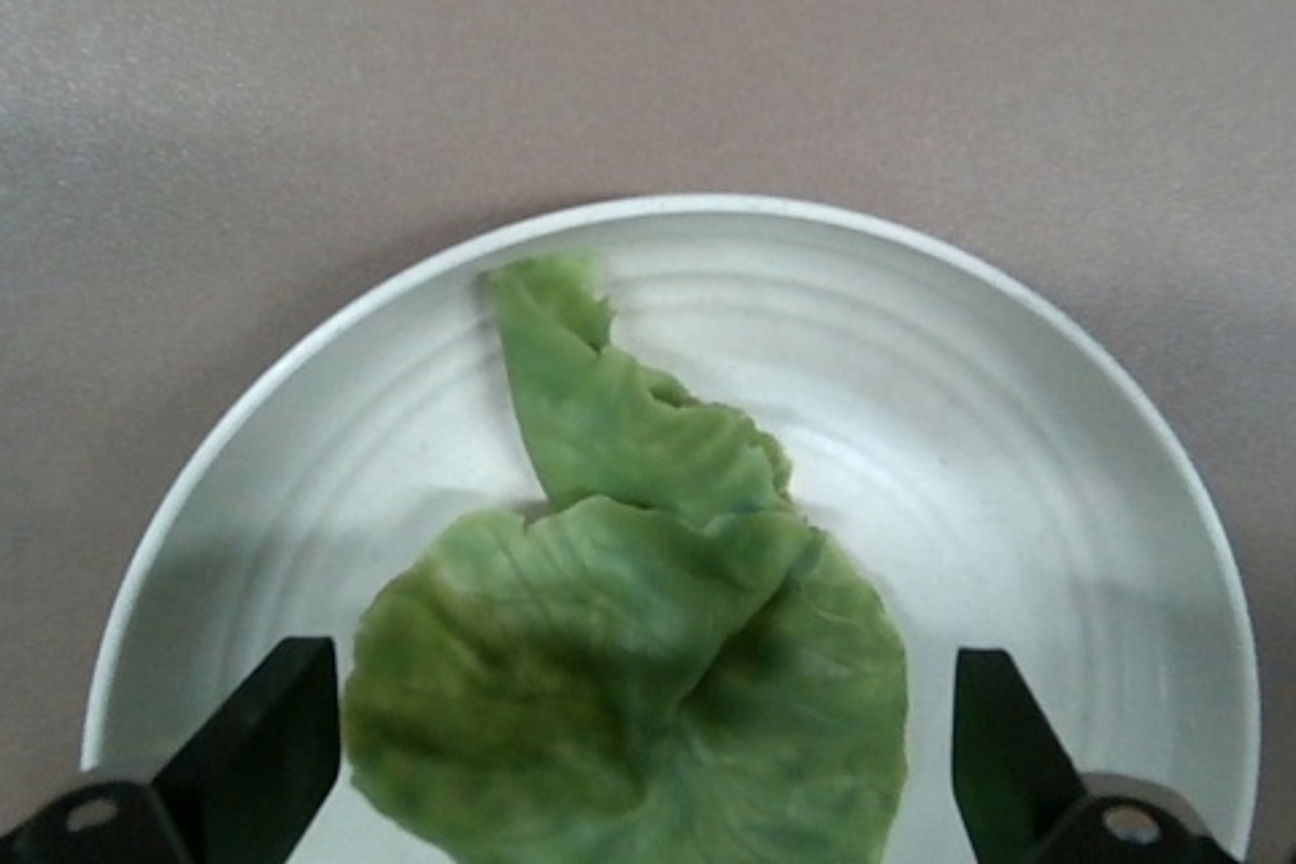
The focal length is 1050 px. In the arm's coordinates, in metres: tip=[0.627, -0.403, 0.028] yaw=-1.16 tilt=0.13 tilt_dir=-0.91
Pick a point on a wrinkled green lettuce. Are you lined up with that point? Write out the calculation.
Wrinkled green lettuce: at (630, 700)
Going straight down, the gripper lands at: (645, 679)
Error right in the picture ≈ -0.002 m
Error up in the picture ≈ -0.002 m
Picture right, in the arm's axes = (cos(yaw), sin(yaw)) = (cos(-1.16), sin(-1.16)) = (0.399, -0.917)
Picture up, in the arm's axes = (-sin(yaw), cos(yaw)) = (0.917, 0.399)
Move = error right × picture right + error up × picture up = -0.002 × (0.399, -0.917) + (-0.002) × (0.917, 0.399) = (-0.003, 0.001) m
Goal = tip + move = (0.627, -0.403) + (-0.003, 0.001) = (0.624, -0.402) m
Length of the move = √((-0.003)² + 0.001²) = 0.003 m
Lined up (within 0.02 m)? 0.003 < 0.02, so yes
